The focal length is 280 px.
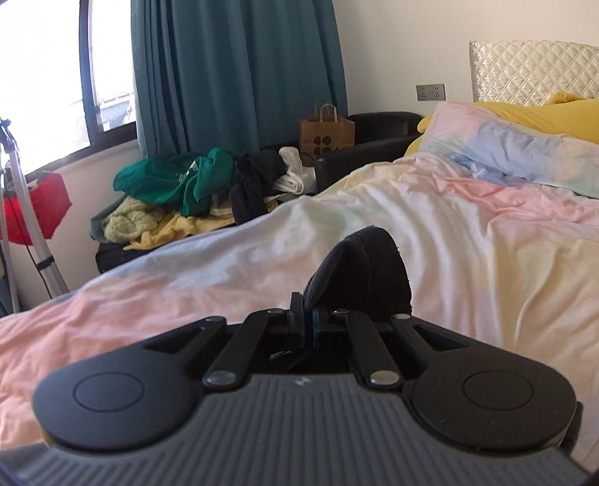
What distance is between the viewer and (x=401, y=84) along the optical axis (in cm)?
132.5

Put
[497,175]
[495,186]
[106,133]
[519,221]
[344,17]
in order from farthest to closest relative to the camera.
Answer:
[344,17] → [106,133] → [497,175] → [495,186] → [519,221]

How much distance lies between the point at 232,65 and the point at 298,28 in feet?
1.76

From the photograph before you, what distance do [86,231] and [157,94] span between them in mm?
788

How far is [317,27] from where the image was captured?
1458mm

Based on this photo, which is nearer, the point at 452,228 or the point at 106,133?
the point at 452,228

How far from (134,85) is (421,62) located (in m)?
1.43

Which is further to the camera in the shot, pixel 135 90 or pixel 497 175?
pixel 135 90

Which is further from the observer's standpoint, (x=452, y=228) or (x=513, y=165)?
(x=513, y=165)

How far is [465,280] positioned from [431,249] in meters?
0.07

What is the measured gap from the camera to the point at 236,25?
118.9 centimetres

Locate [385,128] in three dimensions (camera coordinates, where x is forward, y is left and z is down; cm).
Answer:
(137.7, -43.0, -55.0)

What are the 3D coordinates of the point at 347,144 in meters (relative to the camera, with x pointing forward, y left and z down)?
(1.411, -0.226, -0.460)

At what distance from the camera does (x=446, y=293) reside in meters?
0.25

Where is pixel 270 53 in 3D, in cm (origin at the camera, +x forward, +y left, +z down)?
(137.3, 19.8, -103.6)

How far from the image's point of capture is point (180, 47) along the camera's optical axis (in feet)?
3.56

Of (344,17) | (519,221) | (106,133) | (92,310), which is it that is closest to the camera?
(92,310)

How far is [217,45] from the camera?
119.2 cm

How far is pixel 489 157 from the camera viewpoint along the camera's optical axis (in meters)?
0.57

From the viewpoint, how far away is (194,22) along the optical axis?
1076 millimetres

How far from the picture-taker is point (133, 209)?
1.02 m

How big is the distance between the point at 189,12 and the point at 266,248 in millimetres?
1477

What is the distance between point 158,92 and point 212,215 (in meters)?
0.71
